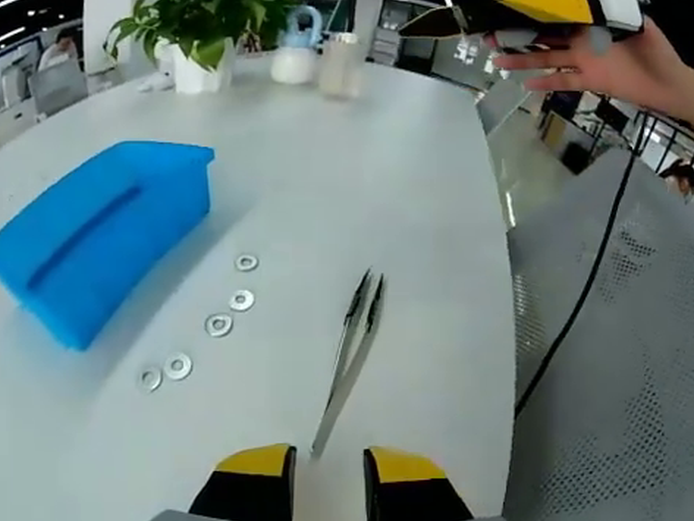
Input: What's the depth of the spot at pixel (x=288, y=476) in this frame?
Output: Around 2.9 in.
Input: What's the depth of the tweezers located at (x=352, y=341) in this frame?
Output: Around 6.7 in.
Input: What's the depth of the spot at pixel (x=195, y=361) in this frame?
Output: Around 5.6 in.
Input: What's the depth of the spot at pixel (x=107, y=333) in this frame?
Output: Around 5.5 in.
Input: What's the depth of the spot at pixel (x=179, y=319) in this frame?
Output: Around 6.3 in.
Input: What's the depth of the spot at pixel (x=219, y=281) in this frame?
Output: Around 7.3 in.
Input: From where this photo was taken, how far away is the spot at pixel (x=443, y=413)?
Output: About 5.7 in from the camera.
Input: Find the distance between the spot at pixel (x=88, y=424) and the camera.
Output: 3.9 in from the camera.
